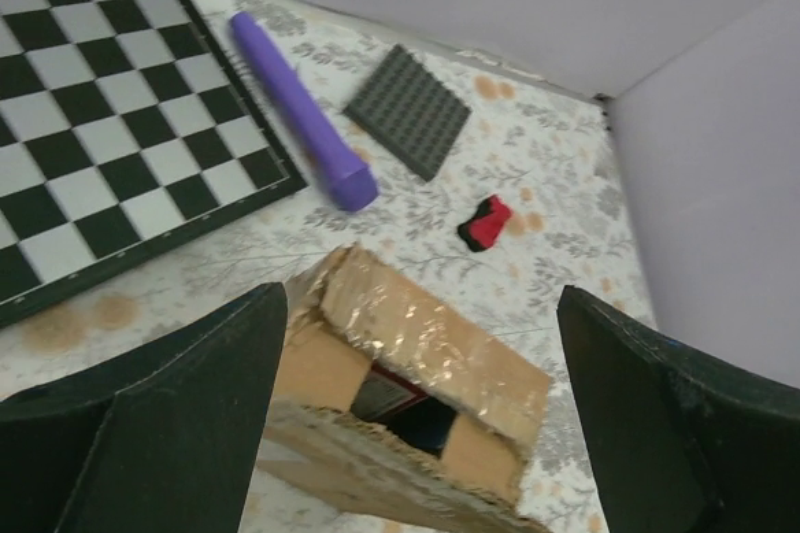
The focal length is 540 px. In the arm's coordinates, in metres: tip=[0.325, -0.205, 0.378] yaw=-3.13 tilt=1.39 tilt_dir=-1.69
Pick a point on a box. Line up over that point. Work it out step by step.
Box: at (363, 322)
Where the gripper would land: (170, 426)
Offset right in the picture ≈ 0.048 m
Offset up in the picture ≈ 0.035 m
Picture right, in the arm's axes = (cos(yaw), sin(yaw)) = (cos(-3.13), sin(-3.13)) = (-1.000, -0.012)
Picture up, in the arm's axes = (-sin(yaw), cos(yaw)) = (0.012, -1.000)
Move = offset right * picture right + offset up * picture up = 0.048 * (-1.000, -0.012) + 0.035 * (0.012, -1.000) = (-0.048, -0.036) m
Goal = tip + move = (0.325, -0.205) + (-0.048, -0.036) = (0.277, -0.241) m
Distance to move = sqrt((-0.048)^2 + (-0.036)^2) = 0.060 m
Already lined up (within 0.02 m)? 0.060 >= 0.02, so no
